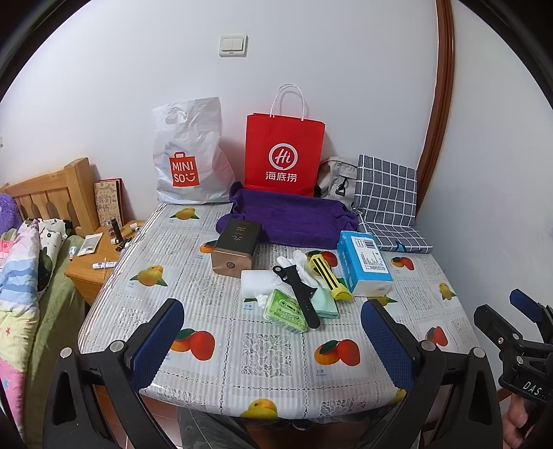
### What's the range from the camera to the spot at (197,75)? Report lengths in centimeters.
Depth: 52 cm.

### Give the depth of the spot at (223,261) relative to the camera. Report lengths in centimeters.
Its depth is about 41 cm.

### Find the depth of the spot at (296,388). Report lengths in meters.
The camera is 0.26 m from the spot at (296,388).

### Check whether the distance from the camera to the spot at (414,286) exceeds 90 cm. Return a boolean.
false

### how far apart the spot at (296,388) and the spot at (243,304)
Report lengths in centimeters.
I'd say 18 cm.

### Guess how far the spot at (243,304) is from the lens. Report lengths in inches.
Roughly 15 in.

